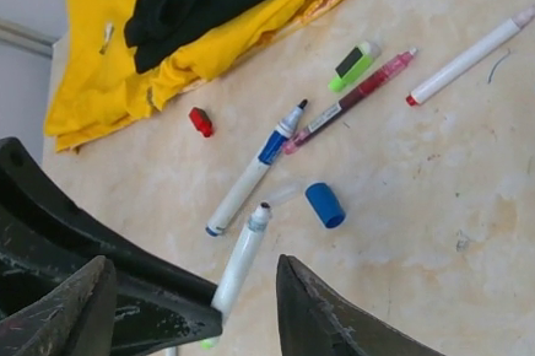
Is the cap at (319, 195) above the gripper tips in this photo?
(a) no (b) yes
b

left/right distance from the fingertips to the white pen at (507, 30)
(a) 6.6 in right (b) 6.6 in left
a

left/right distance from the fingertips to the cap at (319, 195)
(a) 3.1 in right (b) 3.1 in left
a

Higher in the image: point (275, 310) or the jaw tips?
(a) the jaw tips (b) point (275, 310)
a

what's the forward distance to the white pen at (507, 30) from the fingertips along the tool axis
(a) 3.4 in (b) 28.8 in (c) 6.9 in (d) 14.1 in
c

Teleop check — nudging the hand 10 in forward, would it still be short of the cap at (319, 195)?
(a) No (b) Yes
a

